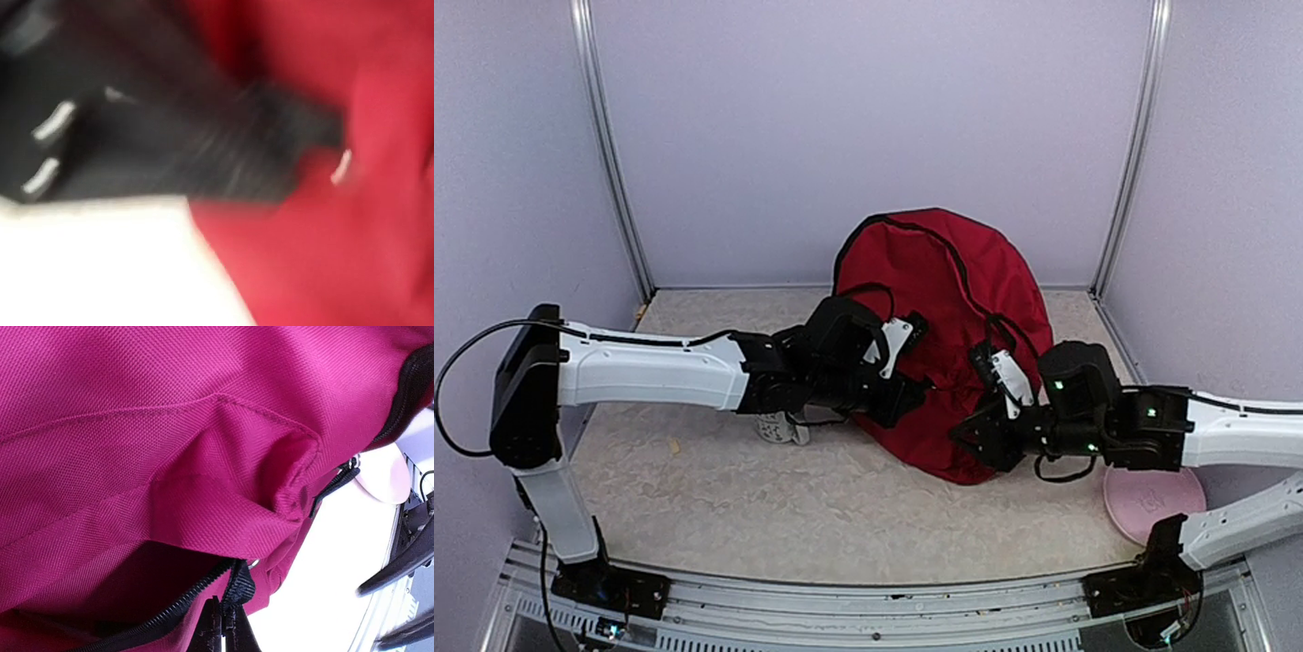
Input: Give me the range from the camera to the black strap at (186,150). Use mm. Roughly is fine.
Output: 113
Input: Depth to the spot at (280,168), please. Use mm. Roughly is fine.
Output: 121
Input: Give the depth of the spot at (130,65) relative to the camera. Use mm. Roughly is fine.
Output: 92
